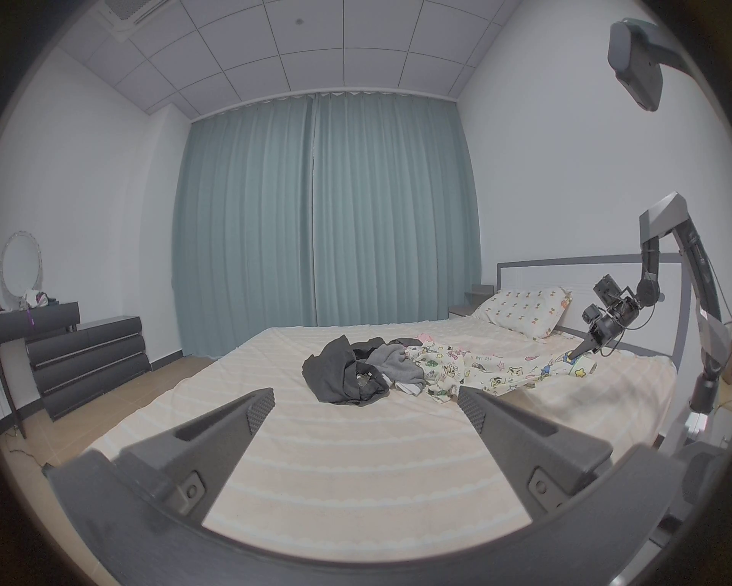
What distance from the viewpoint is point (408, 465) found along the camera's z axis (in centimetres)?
30.3

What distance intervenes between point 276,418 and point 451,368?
539mm

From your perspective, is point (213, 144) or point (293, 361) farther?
point (213, 144)

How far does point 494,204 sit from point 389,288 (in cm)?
128.0

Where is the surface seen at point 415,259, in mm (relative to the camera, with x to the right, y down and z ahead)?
(471, -305, 1807)

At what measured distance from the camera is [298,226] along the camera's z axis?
1.705 meters

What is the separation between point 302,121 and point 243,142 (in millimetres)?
679

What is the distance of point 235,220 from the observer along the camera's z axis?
165.9cm

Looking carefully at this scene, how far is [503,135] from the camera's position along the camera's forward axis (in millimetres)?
1192

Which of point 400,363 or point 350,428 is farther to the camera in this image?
point 400,363

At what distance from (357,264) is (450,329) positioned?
0.978 m

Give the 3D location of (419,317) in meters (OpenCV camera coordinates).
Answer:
(0.529, 0.237, 1.861)

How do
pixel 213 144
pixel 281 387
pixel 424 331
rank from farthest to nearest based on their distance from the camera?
pixel 213 144 > pixel 424 331 > pixel 281 387

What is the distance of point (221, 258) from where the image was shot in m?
1.676

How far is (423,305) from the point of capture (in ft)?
6.091

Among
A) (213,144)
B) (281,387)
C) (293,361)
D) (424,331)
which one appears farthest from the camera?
(213,144)

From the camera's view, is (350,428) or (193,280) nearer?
(350,428)

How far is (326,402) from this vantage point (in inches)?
20.97

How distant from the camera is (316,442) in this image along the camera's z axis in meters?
0.372

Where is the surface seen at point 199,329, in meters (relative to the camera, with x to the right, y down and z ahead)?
(-1.761, 0.395, 1.700)

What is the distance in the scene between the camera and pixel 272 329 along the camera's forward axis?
1385mm

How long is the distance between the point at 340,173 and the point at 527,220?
5.445 ft

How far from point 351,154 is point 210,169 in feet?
5.083
